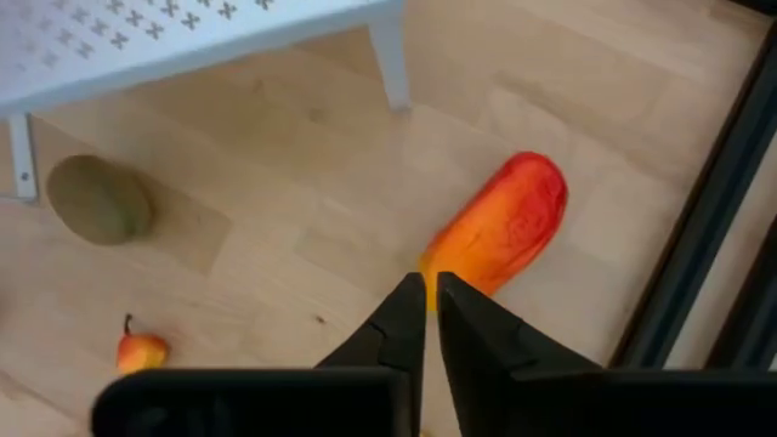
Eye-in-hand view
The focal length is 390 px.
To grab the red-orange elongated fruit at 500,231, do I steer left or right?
right
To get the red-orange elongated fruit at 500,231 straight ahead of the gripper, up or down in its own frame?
down
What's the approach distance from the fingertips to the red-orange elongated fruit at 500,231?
11.8cm
